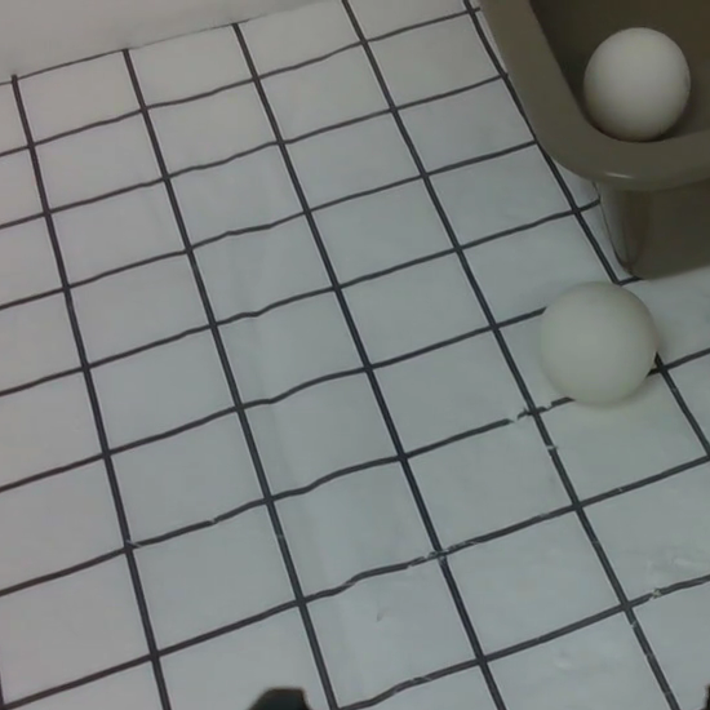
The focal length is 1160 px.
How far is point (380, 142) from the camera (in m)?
0.47
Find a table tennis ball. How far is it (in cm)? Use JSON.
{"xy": [638, 81], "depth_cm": 44.0}
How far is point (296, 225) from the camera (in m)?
0.45
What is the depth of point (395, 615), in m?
0.37
